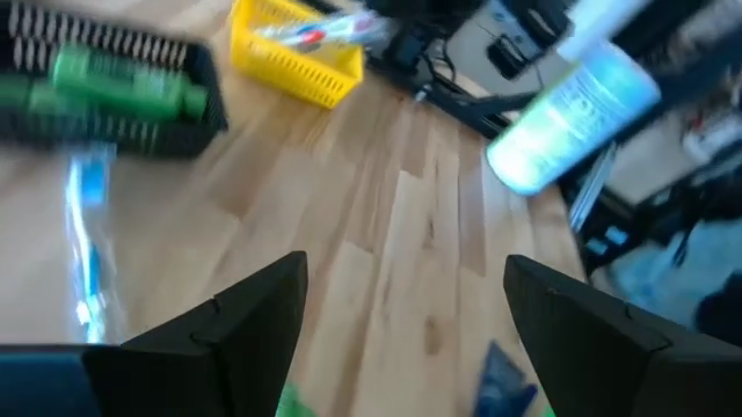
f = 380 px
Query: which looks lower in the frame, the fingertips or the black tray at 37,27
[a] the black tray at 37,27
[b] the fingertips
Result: [b]
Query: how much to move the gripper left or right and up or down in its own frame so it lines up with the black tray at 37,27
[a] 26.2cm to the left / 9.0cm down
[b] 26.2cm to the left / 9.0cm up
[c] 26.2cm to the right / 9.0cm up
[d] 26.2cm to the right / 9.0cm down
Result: [b]
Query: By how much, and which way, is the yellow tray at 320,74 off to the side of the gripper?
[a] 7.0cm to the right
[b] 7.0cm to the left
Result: [b]
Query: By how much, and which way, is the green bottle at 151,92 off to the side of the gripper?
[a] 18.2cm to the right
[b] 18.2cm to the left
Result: [b]
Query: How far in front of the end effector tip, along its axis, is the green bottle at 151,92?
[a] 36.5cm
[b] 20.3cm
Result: [b]
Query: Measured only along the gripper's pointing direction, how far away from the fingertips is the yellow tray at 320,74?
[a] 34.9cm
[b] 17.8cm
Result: [a]
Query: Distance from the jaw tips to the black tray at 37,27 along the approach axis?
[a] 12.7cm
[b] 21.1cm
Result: [b]
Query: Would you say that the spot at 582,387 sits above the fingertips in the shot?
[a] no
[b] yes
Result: [a]
